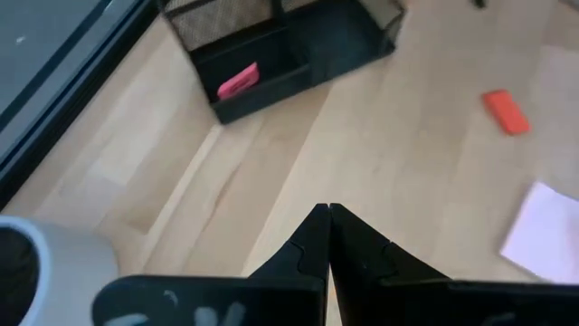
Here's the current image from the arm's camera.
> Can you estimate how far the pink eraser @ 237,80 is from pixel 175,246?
16.8 cm
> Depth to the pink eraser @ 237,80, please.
29.3 cm
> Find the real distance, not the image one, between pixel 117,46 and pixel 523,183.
43.8 cm
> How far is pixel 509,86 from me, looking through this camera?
29.7 cm
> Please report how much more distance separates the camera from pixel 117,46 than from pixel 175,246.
7.2 cm
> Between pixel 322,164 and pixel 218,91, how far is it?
12.7 cm
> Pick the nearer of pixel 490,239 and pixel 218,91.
pixel 490,239
